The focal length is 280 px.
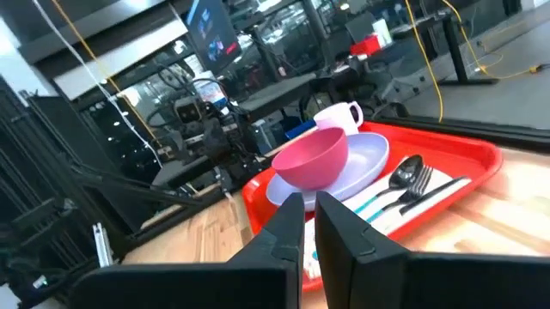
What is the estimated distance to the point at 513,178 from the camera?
336 millimetres

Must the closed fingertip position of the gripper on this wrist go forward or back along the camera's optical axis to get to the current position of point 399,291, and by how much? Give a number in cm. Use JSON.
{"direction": "back", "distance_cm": 6.8}

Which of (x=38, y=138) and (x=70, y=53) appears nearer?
(x=38, y=138)

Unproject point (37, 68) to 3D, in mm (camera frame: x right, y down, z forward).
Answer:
(-2790, -1014, 3203)

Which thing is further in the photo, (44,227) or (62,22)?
(62,22)

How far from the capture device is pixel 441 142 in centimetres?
45.6

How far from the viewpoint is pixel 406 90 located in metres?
3.676

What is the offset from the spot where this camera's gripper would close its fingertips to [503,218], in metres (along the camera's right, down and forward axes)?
(0.228, 0.048, 0.185)

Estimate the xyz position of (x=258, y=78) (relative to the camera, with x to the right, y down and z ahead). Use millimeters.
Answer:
(-227, -862, 3119)

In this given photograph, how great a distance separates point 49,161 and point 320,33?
3.540 m

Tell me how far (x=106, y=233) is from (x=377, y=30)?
9.439 ft

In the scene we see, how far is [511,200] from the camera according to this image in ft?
1.013

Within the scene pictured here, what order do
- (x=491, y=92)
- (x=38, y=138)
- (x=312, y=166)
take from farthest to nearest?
(x=491, y=92) > (x=38, y=138) > (x=312, y=166)

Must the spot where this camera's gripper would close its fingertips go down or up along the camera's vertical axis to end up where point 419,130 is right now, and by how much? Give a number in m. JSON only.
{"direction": "up", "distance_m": 0.068}

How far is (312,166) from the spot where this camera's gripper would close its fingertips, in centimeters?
35.2

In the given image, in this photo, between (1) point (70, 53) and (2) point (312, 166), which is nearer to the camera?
(2) point (312, 166)

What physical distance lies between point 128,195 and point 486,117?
2.735 m

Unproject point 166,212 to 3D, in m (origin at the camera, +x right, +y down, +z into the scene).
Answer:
(-0.330, 0.166, 0.820)

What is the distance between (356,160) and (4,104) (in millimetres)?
773

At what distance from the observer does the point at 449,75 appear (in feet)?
11.818

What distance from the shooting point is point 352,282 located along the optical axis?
6.1 cm

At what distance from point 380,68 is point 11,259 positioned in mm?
4052

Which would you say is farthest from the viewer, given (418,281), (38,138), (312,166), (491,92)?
(491,92)

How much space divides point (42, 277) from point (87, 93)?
3.352 meters

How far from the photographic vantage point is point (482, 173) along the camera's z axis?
1.107 feet

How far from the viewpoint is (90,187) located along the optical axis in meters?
0.713

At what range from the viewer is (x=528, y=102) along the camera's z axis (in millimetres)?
2252
